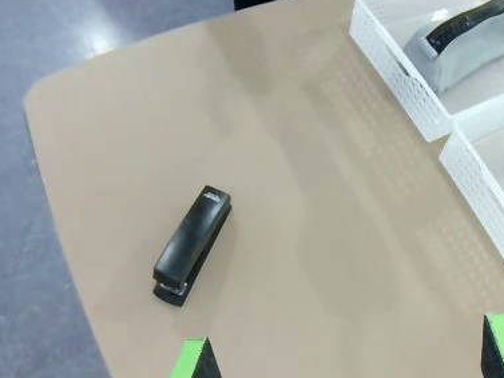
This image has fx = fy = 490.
width of the black stapler at (x=193, y=246) in scene: 3.6 cm
the black stapler at (x=193, y=246) depth value: 43.6 cm
approx. length of the black stapler at (x=193, y=246): 11.9 cm
sensor-to-grey pouch at (x=472, y=42) distance: 59.9 cm
